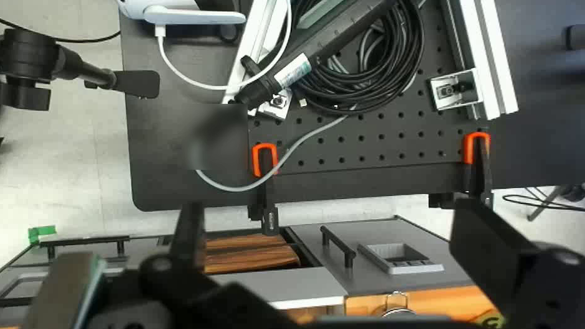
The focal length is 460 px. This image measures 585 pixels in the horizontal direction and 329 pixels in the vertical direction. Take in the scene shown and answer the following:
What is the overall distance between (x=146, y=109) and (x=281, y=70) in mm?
181

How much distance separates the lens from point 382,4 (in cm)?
54.7

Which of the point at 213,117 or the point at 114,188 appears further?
the point at 114,188

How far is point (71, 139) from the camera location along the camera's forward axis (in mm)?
1216

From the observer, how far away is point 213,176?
1.959ft

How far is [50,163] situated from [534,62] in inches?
45.26

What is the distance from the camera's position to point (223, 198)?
0.602 metres

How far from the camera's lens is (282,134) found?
1.988ft

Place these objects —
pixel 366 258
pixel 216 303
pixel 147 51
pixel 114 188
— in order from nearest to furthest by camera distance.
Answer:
pixel 216 303 < pixel 147 51 < pixel 366 258 < pixel 114 188

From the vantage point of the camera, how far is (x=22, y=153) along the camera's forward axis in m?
1.198

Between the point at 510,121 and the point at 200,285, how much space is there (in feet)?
2.177

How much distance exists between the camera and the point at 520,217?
160.2 cm

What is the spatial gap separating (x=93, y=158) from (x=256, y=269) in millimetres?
620

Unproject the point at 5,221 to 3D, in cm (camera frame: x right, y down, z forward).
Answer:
(-78.9, 15.8, 119.9)

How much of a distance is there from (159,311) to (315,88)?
19.71 inches

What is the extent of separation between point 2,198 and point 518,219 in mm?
1607

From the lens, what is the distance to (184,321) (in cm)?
10.5

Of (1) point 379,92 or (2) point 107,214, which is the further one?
(2) point 107,214

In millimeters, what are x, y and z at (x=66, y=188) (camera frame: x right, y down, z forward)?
(-627, 67, 1223)

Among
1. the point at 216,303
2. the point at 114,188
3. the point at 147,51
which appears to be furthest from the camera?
the point at 114,188

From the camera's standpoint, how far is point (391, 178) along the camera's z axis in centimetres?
64.5

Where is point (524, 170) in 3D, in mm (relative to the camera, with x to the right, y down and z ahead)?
(335, 9, 691)

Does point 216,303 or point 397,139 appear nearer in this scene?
point 216,303
